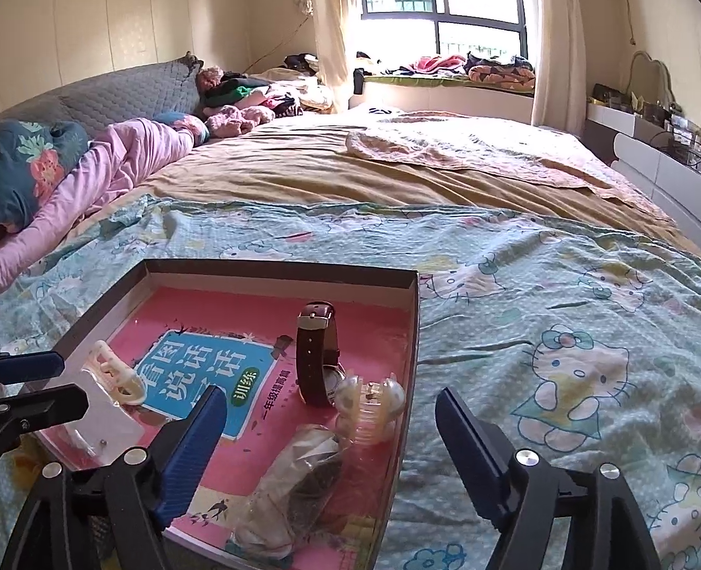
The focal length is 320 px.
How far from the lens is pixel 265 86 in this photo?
5.710 ft

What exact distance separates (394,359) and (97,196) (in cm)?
96.4

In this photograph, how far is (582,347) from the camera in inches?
8.15

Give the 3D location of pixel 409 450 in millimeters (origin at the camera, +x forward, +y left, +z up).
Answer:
(170, -37, -97)

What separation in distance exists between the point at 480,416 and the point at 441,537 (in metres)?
0.078

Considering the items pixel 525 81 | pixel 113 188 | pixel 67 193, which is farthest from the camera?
pixel 525 81

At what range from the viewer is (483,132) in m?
0.993

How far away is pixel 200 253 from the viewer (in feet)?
1.298

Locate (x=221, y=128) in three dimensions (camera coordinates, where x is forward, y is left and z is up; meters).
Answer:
(1.318, 0.600, 0.764)

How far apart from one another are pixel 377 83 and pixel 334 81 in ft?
1.444

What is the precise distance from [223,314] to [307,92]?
225.1cm

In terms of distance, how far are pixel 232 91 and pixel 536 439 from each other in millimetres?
2235

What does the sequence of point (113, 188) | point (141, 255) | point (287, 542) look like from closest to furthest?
point (287, 542), point (141, 255), point (113, 188)

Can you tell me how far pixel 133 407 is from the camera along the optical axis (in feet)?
0.633

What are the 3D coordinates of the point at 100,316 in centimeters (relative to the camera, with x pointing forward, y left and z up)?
(25.6, 25.7, -2.7)

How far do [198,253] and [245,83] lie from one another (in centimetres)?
191.7

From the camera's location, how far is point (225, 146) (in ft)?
3.746

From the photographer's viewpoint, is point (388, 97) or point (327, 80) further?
point (388, 97)

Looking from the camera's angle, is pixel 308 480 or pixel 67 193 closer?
pixel 308 480

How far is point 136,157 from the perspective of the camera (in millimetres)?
835

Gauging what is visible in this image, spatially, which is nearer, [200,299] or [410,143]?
[200,299]

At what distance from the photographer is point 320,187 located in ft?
1.819

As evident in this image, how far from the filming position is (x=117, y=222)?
53.5 cm
